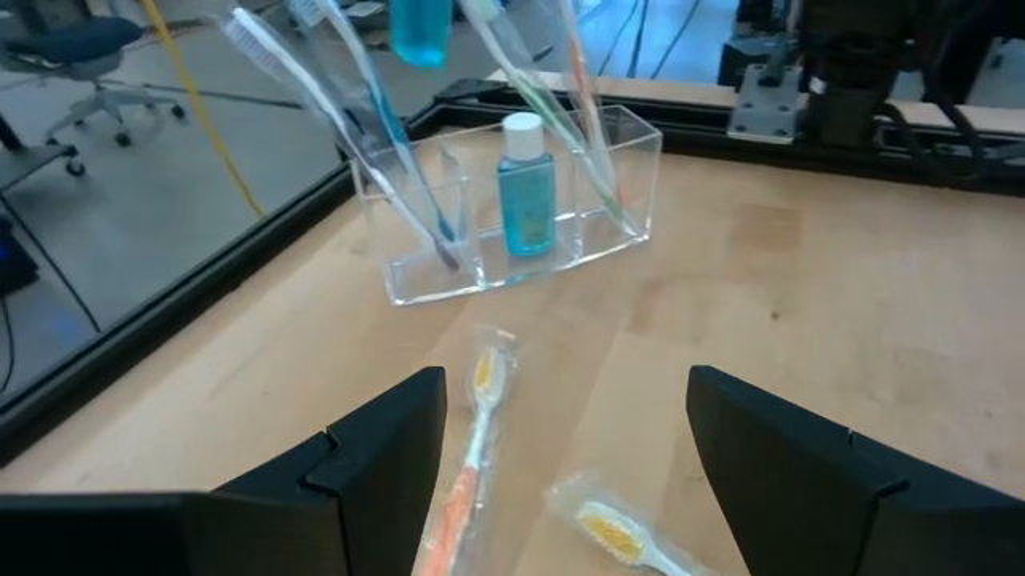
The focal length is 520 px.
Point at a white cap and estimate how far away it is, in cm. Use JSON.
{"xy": [521, 125], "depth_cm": 29.6}
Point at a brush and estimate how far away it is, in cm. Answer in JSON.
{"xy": [610, 527], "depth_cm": 20.3}
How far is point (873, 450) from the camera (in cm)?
6.9
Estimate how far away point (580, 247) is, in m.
0.351
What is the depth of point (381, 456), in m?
0.071
